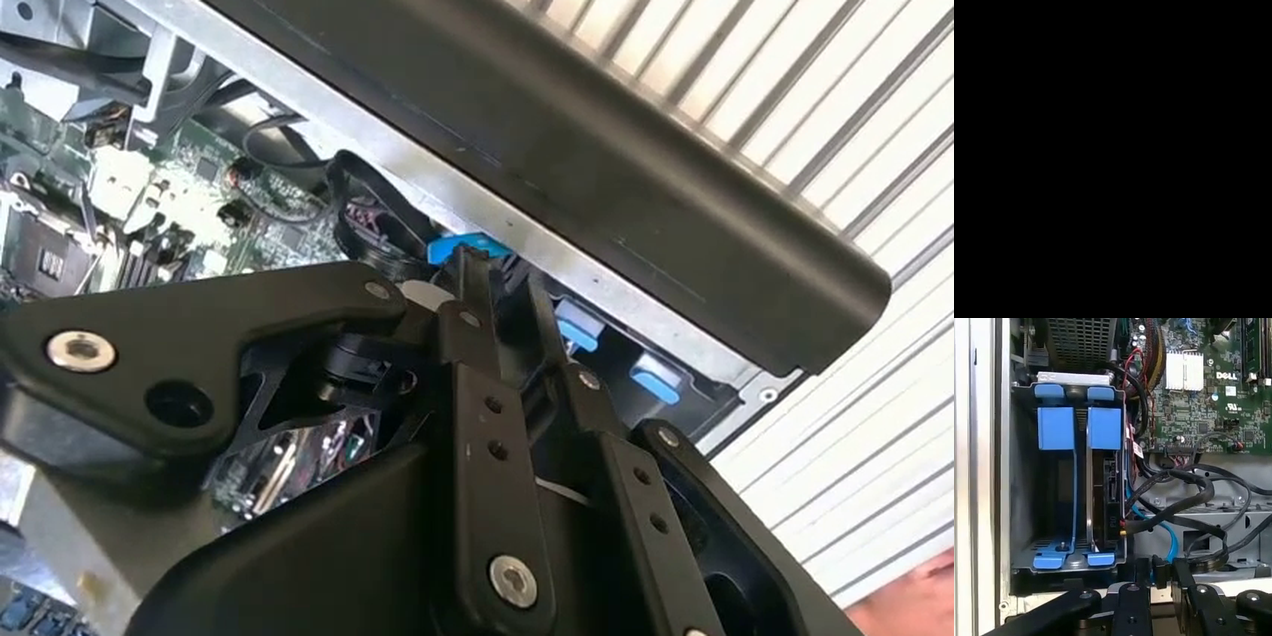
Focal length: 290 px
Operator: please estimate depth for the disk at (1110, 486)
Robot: Approximately 0.188 meters
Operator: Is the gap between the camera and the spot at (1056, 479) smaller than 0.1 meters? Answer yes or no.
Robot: No
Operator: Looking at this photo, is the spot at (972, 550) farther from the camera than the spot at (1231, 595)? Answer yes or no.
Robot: Yes
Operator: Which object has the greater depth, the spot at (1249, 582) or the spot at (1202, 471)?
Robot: The spot at (1202, 471)
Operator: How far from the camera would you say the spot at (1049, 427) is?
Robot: Approximately 0.182 meters
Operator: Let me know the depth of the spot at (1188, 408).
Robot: Approximately 0.331 meters
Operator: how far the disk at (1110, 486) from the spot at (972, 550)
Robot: Approximately 0.210 meters
